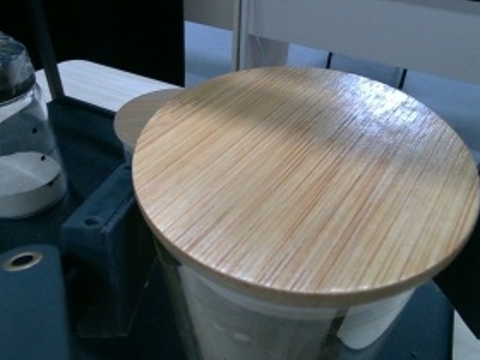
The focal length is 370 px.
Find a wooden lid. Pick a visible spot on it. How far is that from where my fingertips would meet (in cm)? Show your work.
Where the fingertips would meet: pixel (279, 176), depth ≈ 11.2 cm
Wooden lid: pixel (307, 184), depth ≈ 5.9 cm
Forward = object depth − fingertip depth = 5.9 − 11.2 = -5.3 cm
Right of the fingertips ≈ 0.0 cm
Down from the fingertips ≈ -0.2 cm
Straight-line distance = √(forward² + right² + down²) = √((-5.3)² + 0.0² + (-0.2)²) = 5.3 cm
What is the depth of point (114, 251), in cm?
6.3
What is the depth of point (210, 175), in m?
0.060
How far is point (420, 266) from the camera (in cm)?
4.8
